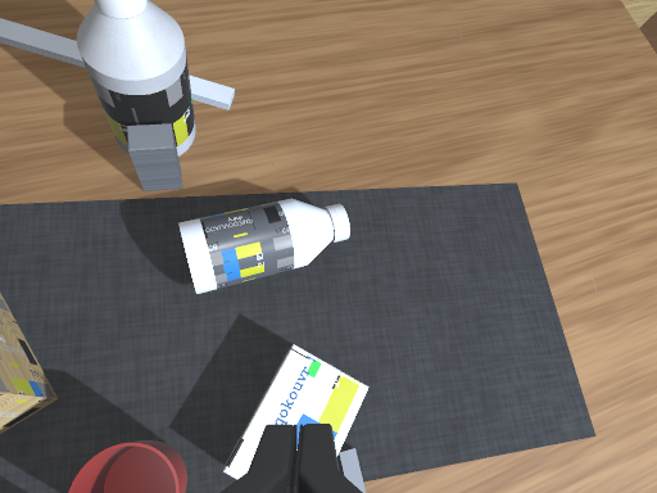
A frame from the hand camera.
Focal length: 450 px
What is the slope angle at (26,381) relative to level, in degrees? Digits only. 90
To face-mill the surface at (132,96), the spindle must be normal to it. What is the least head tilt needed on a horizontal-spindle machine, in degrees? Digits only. 0
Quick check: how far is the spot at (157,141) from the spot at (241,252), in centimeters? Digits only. 10
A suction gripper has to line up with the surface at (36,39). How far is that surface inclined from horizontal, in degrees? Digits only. 1
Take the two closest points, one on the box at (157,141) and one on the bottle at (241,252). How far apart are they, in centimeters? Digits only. 4
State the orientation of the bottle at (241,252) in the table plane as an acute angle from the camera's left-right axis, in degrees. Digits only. 19
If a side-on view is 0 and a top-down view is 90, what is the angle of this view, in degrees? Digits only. 67
